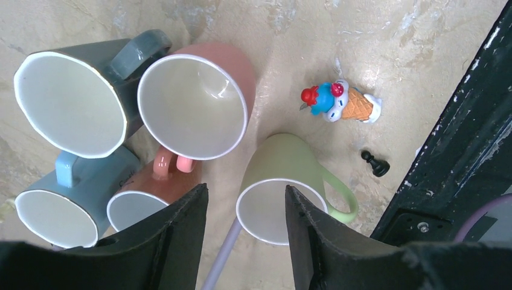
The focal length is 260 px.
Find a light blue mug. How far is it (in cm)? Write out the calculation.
Pixel: (61, 205)
Endpoints: (55, 166), (107, 217)
Span in pixels = sqrt((107 - 55)^2 + (217 - 166)^2) = 73 px
Physical span: about 6.8 cm
Distance = focal length * physical span / span in pixels = 260 * 6.8 / 73 = 24.2 cm
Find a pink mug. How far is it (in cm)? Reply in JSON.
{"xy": [196, 93], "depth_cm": 26.9}
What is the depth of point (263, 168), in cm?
22.8
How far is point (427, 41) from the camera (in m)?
0.23
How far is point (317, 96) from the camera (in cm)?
24.0
